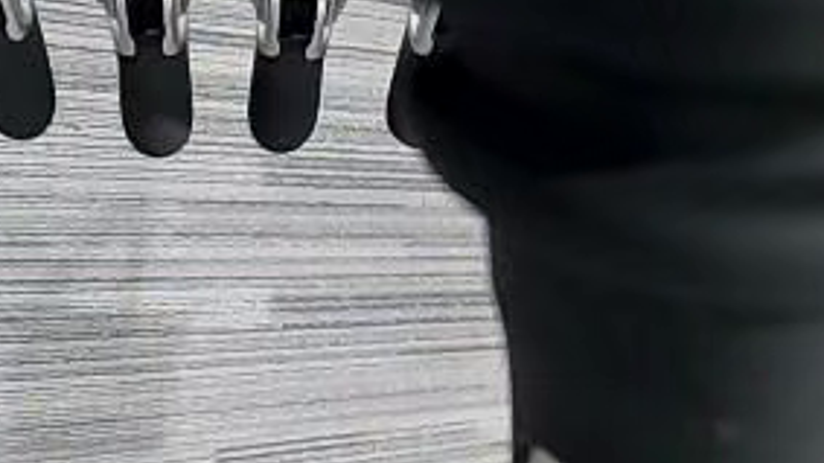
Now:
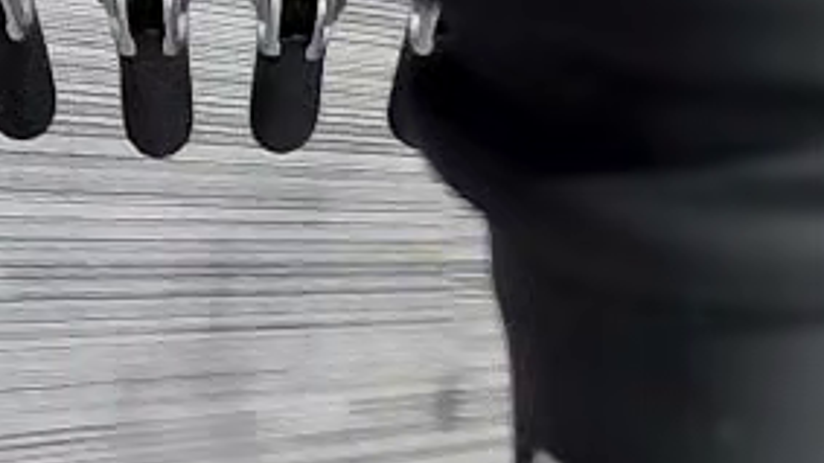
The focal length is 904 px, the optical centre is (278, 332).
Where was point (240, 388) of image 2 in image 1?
[449, 403]
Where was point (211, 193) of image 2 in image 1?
[427, 236]
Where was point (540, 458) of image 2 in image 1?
on the gripper
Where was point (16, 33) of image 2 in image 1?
on the gripper
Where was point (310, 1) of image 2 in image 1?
on the gripper
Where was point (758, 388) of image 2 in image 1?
on the gripper
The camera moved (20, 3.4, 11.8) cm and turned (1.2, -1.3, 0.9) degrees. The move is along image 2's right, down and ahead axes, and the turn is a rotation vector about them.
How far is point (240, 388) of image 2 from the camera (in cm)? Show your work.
Match in image 1: (449, 403)
Lens distortion: small
Corrected for the turn = (449, 403) rotated by (-1.2, 1.3, -0.9) degrees = (472, 420)
Disparity in x = 472 - 240 = 232 px
Pixels from centre = 472 - 278 = 194 px
Depth = (focal length * move right - pixels from centre * move ahead) / disparity = (904 * 20 - 194 * 11.8) / 232 = (18080 - 2289.2) / 232 = 15790.8 / 232 = 68.1 cm
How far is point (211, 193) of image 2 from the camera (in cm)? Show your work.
Match in image 1: (427, 236)
Lens distortion: small
Corrected for the turn = (427, 236) rotated by (-1.2, 1.3, -0.9) degrees = (446, 252)
Disparity in x = 446 - 211 = 235 px
Pixels from centre = 446 - 278 = 168 px
Depth = (focal length * move right - pixels from centre * move ahead) / disparity = (904 * 20 - 168 * 11.8) / 235 = (18080 - 1982.4) / 235 = 16097.6 / 235 = 68.5 cm
